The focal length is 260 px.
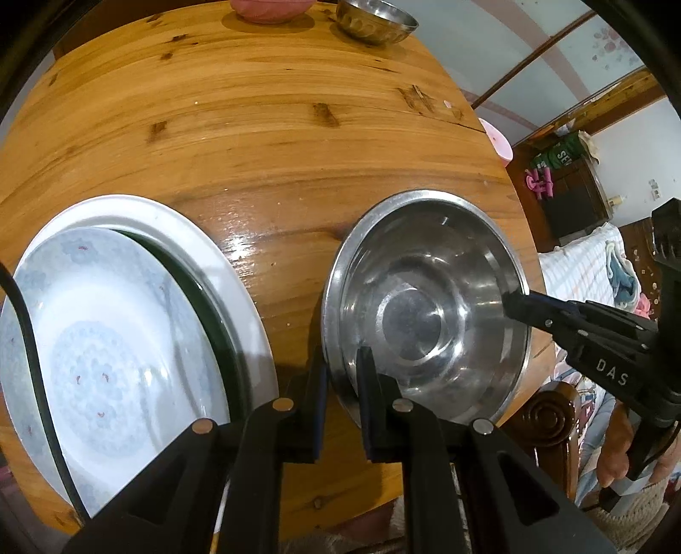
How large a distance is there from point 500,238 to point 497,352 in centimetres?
7.8

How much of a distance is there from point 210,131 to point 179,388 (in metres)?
0.167

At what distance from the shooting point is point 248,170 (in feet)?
0.496

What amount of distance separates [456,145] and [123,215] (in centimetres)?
29.3

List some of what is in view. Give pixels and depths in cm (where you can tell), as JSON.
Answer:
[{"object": "wooden table", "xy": [255, 127], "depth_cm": 15.7}, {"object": "wider white plate", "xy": [257, 355], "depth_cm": 12.1}, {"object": "large steel bowl", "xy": [425, 310], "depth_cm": 17.0}, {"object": "patterned plate", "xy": [106, 341]}]

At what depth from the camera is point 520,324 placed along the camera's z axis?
0.483 ft

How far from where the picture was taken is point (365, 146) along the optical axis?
0.604ft

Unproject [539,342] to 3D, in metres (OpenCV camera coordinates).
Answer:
(0.223, 0.060, 0.225)

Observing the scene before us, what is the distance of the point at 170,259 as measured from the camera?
0.109 meters

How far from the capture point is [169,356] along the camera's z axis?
106 mm

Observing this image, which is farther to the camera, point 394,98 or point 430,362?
point 394,98

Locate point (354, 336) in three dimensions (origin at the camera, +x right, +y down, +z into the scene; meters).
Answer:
(0.009, 0.028, 0.147)

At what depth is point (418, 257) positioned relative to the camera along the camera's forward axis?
16.3 cm

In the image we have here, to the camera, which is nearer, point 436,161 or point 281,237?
point 281,237

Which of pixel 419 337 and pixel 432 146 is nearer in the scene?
pixel 419 337

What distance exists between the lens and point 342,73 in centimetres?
19.6

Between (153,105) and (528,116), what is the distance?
5.737 feet

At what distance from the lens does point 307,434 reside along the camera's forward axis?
2.68 inches
